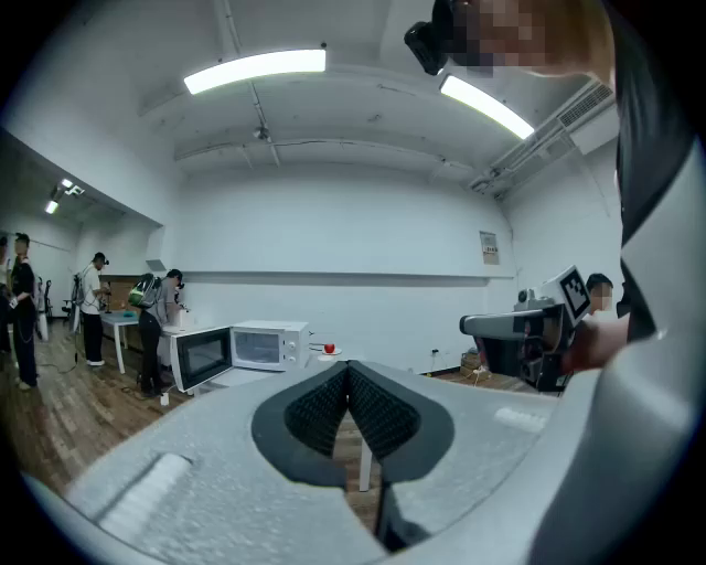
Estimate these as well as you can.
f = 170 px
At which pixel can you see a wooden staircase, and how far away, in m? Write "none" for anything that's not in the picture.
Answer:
none
